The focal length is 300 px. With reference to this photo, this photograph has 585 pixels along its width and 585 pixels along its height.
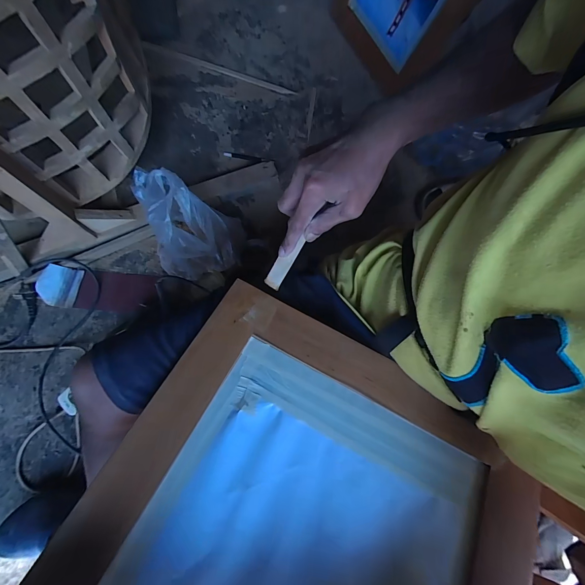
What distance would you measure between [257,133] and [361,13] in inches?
19.21

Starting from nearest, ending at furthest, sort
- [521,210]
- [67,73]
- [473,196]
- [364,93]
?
[521,210]
[473,196]
[67,73]
[364,93]

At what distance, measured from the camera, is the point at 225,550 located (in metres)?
0.279

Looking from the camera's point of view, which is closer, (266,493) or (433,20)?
(266,493)

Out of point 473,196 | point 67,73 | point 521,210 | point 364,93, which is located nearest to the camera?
point 521,210

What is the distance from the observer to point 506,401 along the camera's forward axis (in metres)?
0.256

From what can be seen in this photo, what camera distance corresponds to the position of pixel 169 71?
917 mm

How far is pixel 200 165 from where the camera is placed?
2.759 ft

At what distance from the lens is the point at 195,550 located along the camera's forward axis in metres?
0.276

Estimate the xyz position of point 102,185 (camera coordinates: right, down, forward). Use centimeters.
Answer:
(-43.6, -24.6, 68.0)

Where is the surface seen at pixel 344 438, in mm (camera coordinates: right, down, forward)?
(59, 166, 335)

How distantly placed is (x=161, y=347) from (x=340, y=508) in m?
0.263

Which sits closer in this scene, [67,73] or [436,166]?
[67,73]

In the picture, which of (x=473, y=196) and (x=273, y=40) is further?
(x=273, y=40)

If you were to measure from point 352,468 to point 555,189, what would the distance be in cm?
30.8

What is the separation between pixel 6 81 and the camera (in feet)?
1.466

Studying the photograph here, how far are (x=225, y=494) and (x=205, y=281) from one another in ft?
1.707

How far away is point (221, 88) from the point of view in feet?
2.940

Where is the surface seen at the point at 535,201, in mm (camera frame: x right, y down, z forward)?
(159, -59, 193)

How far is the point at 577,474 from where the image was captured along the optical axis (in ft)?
0.736

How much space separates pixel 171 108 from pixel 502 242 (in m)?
0.978

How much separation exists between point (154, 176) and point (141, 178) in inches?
2.40

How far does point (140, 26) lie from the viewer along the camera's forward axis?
87.8 cm
